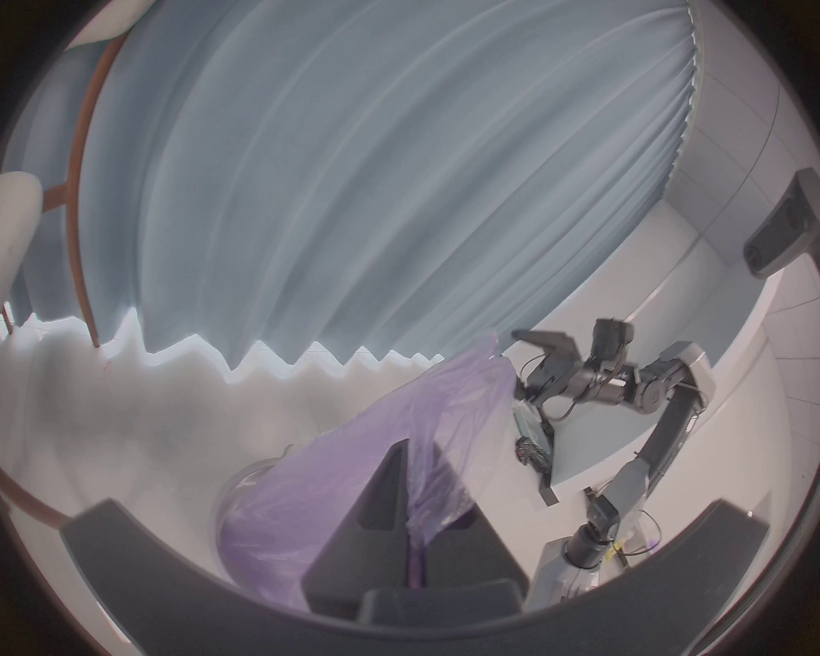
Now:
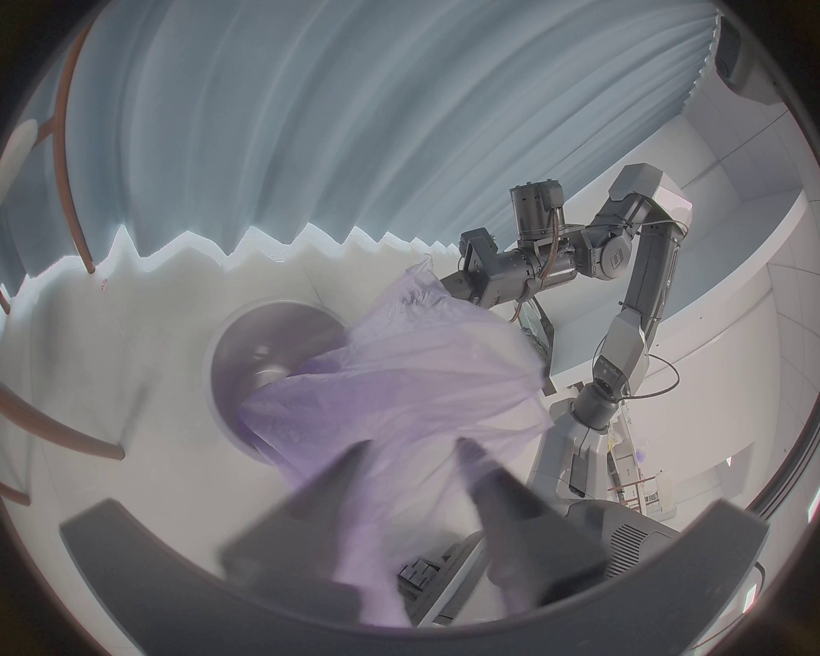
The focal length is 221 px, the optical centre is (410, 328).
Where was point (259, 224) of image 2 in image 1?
[266, 340]
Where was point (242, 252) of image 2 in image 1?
[246, 367]
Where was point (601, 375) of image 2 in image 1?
[593, 519]
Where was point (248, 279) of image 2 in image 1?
[249, 395]
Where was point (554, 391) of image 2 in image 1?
[556, 501]
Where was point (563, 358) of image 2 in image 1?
[567, 465]
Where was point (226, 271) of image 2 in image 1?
[228, 383]
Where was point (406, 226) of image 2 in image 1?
[409, 345]
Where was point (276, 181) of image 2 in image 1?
[288, 307]
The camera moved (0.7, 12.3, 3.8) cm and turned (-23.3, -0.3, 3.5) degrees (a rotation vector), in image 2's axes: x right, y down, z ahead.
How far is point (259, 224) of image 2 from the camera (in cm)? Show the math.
Match in image 1: (266, 340)
Lens distortion: too large to triangulate
Depth ≈ 51.9 cm
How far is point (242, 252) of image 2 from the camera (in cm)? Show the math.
Match in image 1: (246, 367)
Lens distortion: too large to triangulate
Depth ≈ 50.7 cm
